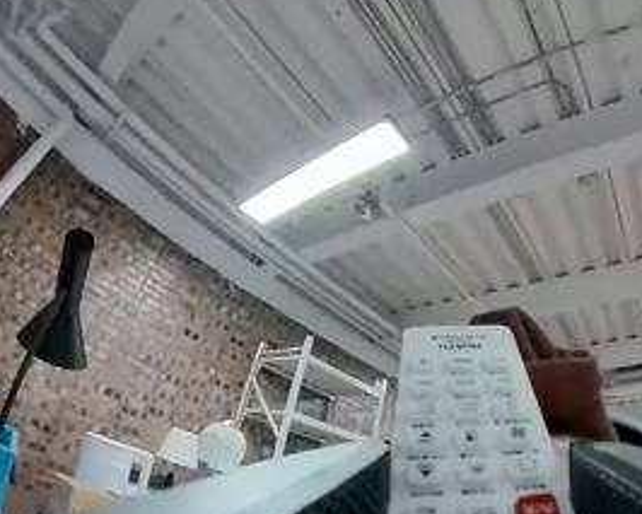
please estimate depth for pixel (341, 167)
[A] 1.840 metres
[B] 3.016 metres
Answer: A
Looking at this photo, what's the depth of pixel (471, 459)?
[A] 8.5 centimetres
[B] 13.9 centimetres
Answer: A
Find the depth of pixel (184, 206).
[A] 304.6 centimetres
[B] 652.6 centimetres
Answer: A
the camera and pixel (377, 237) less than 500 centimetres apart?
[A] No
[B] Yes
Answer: B
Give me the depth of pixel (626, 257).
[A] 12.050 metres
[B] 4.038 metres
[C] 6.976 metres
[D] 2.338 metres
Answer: D
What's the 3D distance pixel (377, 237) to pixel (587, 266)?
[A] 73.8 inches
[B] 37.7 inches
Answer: A
